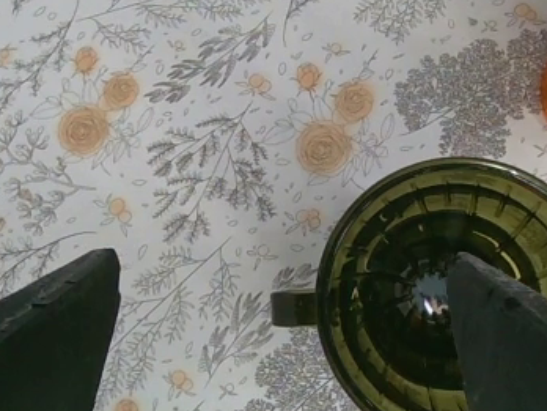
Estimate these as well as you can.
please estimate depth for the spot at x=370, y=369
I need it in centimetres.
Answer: 23.7 centimetres
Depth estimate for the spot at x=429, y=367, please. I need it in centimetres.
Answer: 25.1 centimetres
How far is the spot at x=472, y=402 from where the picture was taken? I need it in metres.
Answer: 0.127 metres
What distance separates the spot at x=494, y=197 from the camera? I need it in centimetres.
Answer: 23.4 centimetres
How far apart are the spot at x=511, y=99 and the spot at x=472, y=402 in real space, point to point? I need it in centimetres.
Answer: 35.2 centimetres
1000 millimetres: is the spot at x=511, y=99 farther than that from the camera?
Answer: No
